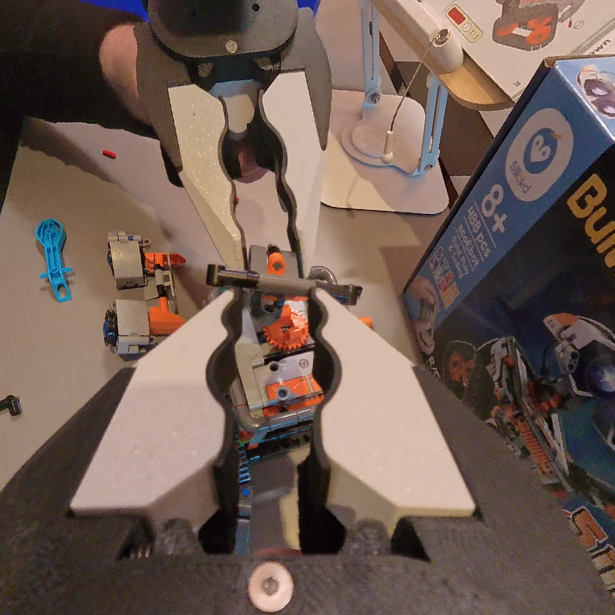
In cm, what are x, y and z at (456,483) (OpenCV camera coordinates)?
(2.6, 3.2, 6.8)

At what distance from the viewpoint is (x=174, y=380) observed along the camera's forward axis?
8.5 cm

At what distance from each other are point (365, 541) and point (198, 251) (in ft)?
1.197

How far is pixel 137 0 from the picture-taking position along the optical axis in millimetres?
443

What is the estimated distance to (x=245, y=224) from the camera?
416 millimetres

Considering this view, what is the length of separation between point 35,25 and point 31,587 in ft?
1.289

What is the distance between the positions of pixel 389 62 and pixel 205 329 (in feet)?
2.206

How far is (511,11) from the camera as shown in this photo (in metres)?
0.299

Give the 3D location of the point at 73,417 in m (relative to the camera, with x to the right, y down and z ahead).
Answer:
(-0.049, 0.023, 0.073)

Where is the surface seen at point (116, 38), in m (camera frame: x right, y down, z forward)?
(-0.145, -0.200, 0.281)

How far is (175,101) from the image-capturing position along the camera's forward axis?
7.17 inches

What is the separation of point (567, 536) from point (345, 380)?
0.047 meters

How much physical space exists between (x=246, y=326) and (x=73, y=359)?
19.0 cm

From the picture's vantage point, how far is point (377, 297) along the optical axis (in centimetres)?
39.5

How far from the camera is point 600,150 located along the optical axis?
0.188 m

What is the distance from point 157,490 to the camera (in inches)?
2.41

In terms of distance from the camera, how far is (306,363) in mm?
219
